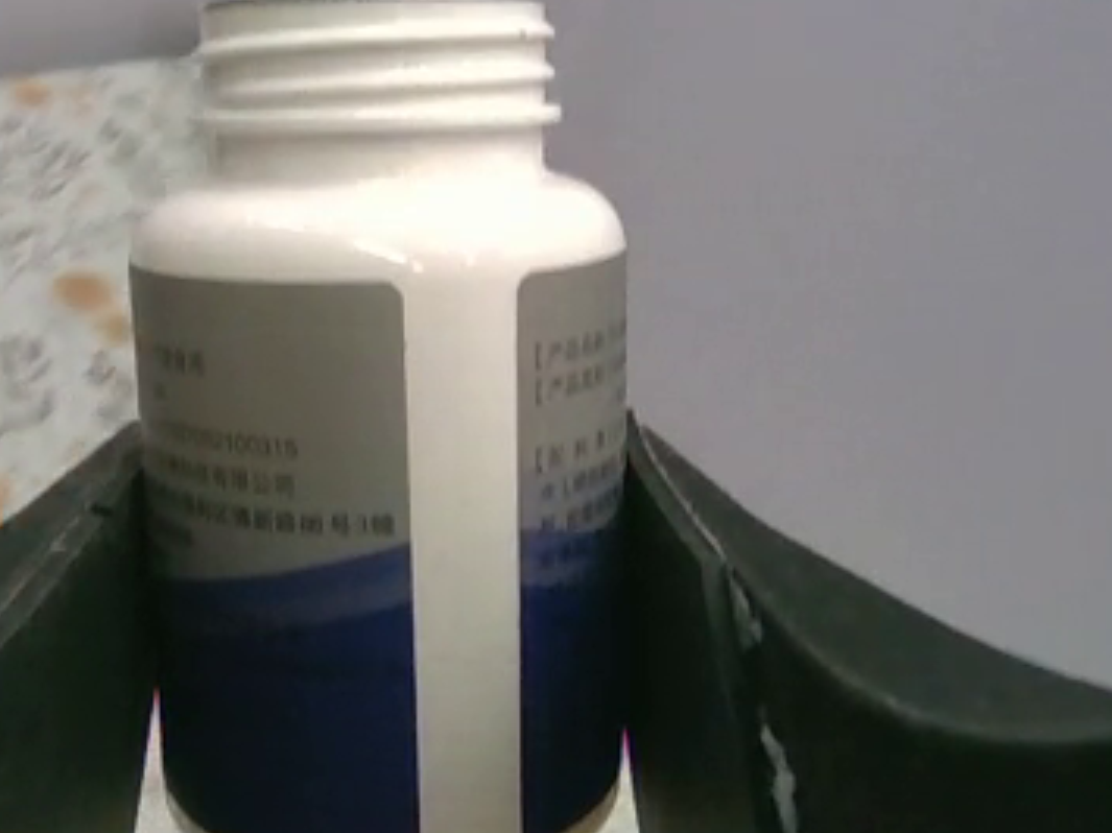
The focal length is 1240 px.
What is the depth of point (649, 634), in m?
0.12
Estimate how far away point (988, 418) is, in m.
0.61
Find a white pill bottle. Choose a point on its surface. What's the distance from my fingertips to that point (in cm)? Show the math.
Where the fingertips would meet: at (393, 451), depth ≈ 14.9 cm
White pill bottle: at (380, 311), depth ≈ 10.5 cm
Forward = object depth - fingertip depth = 10.5 - 14.9 = -4.4 cm
Right of the fingertips ≈ -0.1 cm
Down from the fingertips ≈ -1.8 cm
Distance = √(forward² + right² + down²) = √((-4.4)² + (-0.1)² + (-1.8)²) = 4.8 cm
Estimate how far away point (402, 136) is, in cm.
10.9
